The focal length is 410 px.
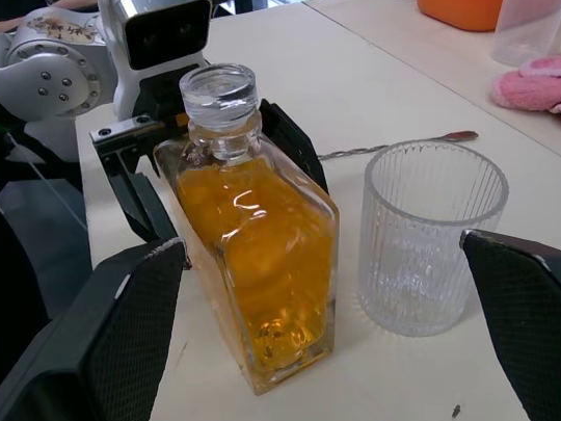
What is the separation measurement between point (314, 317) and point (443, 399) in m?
0.086

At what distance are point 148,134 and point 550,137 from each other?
35.7cm

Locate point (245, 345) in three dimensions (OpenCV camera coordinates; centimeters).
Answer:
(-1.6, 6.2, 18.7)

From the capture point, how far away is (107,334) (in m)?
0.062

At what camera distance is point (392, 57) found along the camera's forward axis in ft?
1.705

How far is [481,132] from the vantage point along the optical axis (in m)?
0.385

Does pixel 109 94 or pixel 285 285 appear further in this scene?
pixel 109 94

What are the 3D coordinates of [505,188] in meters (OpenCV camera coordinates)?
(0.104, -0.010, 0.186)

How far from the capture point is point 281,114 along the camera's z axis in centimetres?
23.6

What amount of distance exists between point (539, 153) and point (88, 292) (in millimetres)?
395

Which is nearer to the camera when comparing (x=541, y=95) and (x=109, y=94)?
(x=109, y=94)

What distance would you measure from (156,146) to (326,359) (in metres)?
0.149

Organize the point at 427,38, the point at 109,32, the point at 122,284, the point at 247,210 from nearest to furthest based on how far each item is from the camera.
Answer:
the point at 122,284, the point at 247,210, the point at 109,32, the point at 427,38

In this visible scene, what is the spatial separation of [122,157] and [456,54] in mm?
469

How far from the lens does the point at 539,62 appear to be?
41.9cm

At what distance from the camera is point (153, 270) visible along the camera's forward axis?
0.079m

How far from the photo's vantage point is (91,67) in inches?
10.13

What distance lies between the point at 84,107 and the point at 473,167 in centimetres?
24.5

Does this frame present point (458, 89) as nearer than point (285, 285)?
No

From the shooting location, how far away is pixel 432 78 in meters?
0.472

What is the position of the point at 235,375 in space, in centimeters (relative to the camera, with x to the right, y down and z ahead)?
(-2.5, 9.2, 22.7)

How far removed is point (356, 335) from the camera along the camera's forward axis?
0.242 metres

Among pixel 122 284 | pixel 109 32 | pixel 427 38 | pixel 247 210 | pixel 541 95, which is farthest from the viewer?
pixel 427 38
